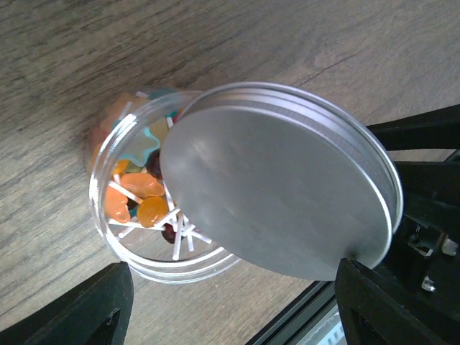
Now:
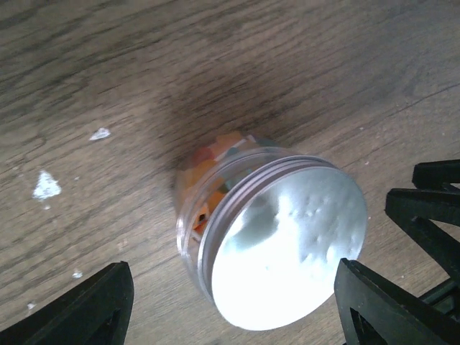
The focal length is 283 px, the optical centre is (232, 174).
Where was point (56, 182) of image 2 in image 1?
out of view
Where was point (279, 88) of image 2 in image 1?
[170, 63]
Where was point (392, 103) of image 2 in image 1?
[295, 76]
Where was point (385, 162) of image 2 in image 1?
hidden
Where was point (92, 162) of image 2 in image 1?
out of view
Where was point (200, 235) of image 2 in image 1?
moved
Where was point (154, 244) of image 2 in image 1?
[39, 260]
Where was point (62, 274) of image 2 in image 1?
out of view
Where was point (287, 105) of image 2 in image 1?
[181, 82]
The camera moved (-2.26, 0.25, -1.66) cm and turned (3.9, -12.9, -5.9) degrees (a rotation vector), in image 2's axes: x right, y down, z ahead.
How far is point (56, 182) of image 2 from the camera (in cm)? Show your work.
In image 1: out of view, so can't triangulate
Depth ~ 15.7 cm
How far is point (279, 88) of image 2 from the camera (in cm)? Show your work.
In image 1: (170, 63)
Lens distortion: small
Corrected for the turn = (170, 63) rotated by (-3.9, 12.9, 5.9) degrees = (245, 84)
Parallax in x = 245 - 279 = -34 px
Pixels from centre = 245 - 232 = 13 px
Depth = (focal length * move right - pixels from centre * move ahead) / parallax = (283 * (-2.26) - 13 * (-1.66)) / (-34) = (-639.58 - (-21.58)) / (-34) = -618 / (-34) = 18.2 cm
